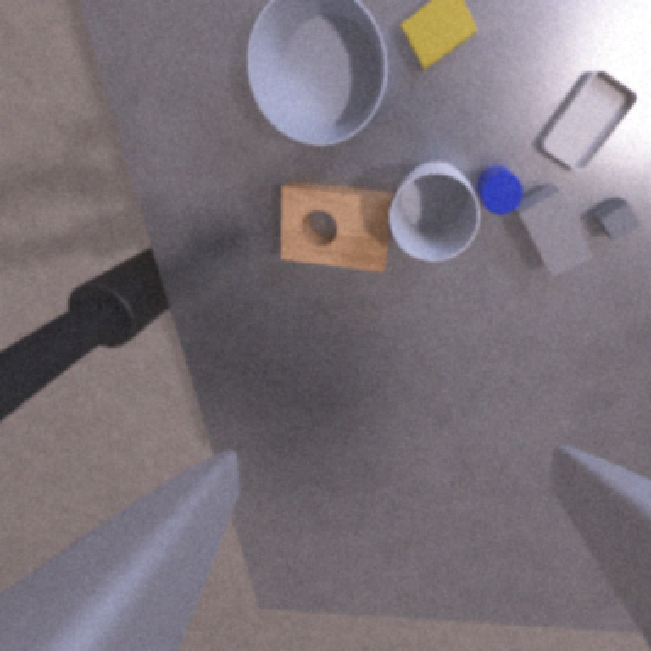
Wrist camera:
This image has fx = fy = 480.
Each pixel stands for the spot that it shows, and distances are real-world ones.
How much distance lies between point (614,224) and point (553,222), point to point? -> 6.1 cm
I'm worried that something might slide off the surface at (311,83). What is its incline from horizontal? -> 0 degrees
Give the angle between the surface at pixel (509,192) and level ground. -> 0 degrees
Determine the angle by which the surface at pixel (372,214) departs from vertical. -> 90 degrees
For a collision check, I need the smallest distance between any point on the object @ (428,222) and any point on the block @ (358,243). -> 0.5 cm
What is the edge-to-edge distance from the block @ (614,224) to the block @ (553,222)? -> 2.1 cm
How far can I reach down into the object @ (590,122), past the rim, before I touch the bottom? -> 1.4 cm
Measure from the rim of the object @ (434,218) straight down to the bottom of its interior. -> 9.3 cm
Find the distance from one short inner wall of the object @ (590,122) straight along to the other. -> 7.6 cm
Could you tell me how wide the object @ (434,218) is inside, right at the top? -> 7.6 cm
